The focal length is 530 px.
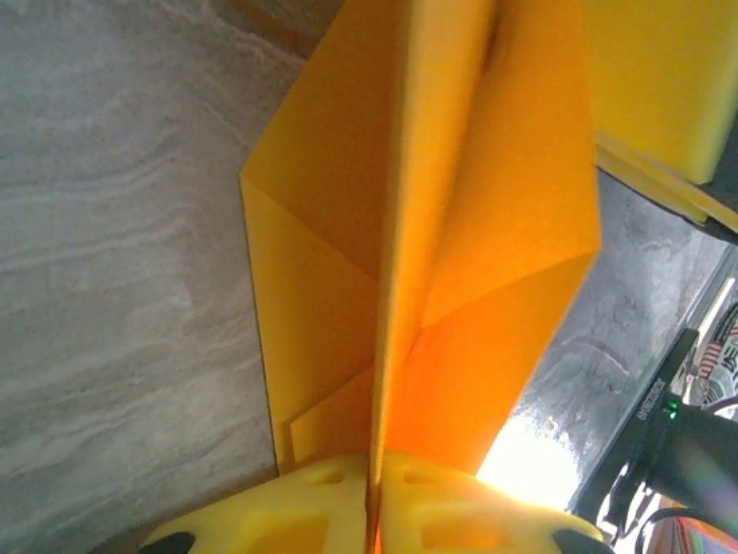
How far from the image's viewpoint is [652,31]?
0.267 feet

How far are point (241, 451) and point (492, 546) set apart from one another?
4.0 cm

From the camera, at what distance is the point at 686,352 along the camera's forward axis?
0.386 m

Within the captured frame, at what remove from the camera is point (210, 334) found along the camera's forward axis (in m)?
0.073

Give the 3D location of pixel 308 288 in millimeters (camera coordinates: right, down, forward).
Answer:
(-9, 2, 81)

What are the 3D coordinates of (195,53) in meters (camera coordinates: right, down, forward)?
(-0.020, -0.026, 0.061)

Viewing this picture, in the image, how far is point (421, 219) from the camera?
8.2cm

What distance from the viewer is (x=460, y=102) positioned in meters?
0.082

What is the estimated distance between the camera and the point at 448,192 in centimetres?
8.8

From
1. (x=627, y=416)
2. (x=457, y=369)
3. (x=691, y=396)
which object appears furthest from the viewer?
(x=691, y=396)

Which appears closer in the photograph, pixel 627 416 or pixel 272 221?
pixel 272 221

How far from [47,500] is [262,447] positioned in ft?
0.107

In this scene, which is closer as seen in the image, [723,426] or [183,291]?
[183,291]

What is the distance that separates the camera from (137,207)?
0.061 metres

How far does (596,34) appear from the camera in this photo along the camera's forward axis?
88 mm

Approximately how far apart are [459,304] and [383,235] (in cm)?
2.2

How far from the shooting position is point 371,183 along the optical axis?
8.0 cm

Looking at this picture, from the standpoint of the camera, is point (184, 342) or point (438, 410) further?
point (438, 410)

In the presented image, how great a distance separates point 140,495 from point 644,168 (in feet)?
0.317

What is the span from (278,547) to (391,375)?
30 millimetres

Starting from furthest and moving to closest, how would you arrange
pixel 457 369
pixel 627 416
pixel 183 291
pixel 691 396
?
1. pixel 691 396
2. pixel 627 416
3. pixel 457 369
4. pixel 183 291

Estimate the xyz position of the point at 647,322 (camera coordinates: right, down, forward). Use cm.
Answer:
(15.3, 2.5, 28.9)
